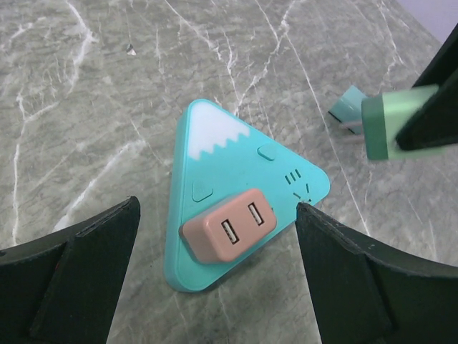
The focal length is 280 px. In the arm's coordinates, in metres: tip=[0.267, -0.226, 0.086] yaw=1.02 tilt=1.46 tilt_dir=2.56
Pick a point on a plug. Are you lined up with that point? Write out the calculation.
Plug: at (222, 233)
Spot straight below the gripper: (216, 207)
Offset right in the image ≈ 0.002 m
Offset up in the image ≈ -0.016 m
Image right, in the arm's axes = (cos(yaw), sin(yaw)) = (cos(1.02), sin(1.02)) = (0.523, 0.852)
Image up, in the arm's axes = (-sin(yaw), cos(yaw)) = (-0.852, 0.523)
Move = offset right * image right + offset up * image up = 0.002 * (0.523, 0.852) + (-0.016) * (-0.852, 0.523) = (0.015, -0.007) m
Goal = tip + move = (0.267, -0.226) + (0.015, -0.007) = (0.282, -0.233) m
Distance to move = sqrt(0.015^2 + (-0.007)^2) = 0.017 m
Lined up (within 0.02 m)? 0.017 < 0.02, so yes
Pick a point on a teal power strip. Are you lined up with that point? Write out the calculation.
Teal power strip: at (225, 158)
Spot straight below the gripper: (216, 207)
Offset right in the image ≈ 0.011 m
Offset up in the image ≈ 0.053 m
Image right, in the arm's axes = (cos(yaw), sin(yaw)) = (cos(1.02), sin(1.02)) = (0.523, 0.852)
Image up, in the arm's axes = (-sin(yaw), cos(yaw)) = (-0.852, 0.523)
Move = offset right * image right + offset up * image up = 0.011 * (0.523, 0.852) + 0.053 * (-0.852, 0.523) = (-0.039, 0.037) m
Goal = tip + move = (0.267, -0.226) + (-0.039, 0.037) = (0.228, -0.189) m
Distance to move = sqrt((-0.039)^2 + 0.037^2) = 0.054 m
Lined up (within 0.02 m)? 0.054 >= 0.02, so no
